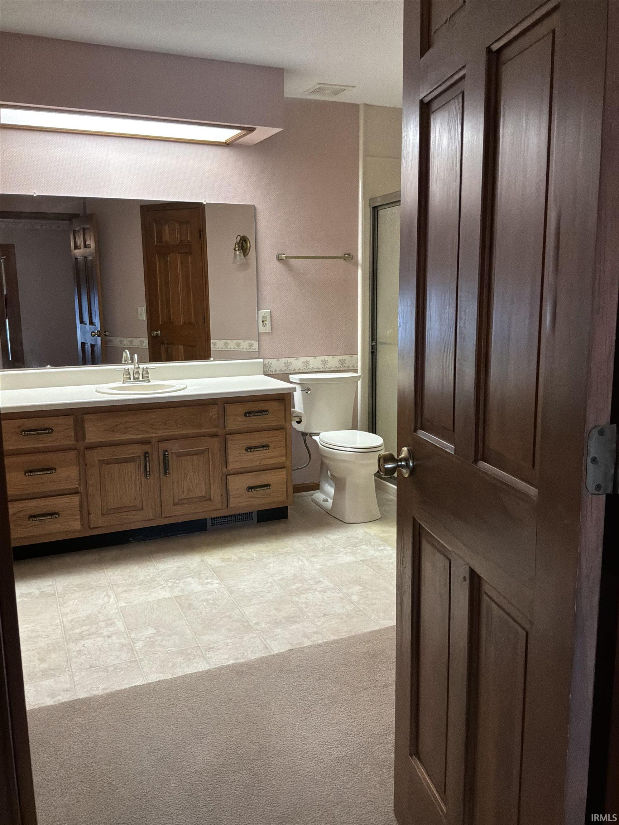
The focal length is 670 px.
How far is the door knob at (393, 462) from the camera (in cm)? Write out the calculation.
Opposite edges: (377, 462), (413, 462)
Physical size ≈ 7.8 cm
Size in pixels = 413 − 377 = 36 px
Distance from the camera = focal length × physical size ÷ size in pixels = 670 × 7.8 ÷ 36 = 145.2 cm
